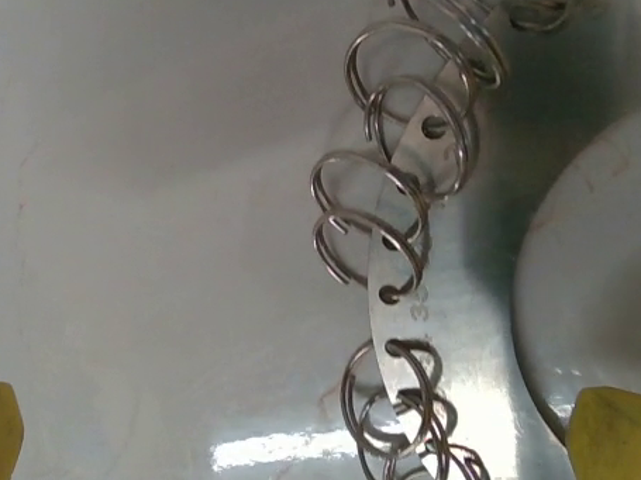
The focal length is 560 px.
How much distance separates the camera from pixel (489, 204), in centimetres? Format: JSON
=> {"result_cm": 10}
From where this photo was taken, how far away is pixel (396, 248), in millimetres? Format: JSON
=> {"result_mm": 111}
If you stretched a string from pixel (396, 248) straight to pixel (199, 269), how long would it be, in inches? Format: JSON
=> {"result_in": 2}
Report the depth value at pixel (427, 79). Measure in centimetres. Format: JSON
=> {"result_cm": 10}
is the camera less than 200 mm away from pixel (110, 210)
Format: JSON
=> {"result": true}
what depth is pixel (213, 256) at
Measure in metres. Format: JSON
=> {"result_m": 0.12}
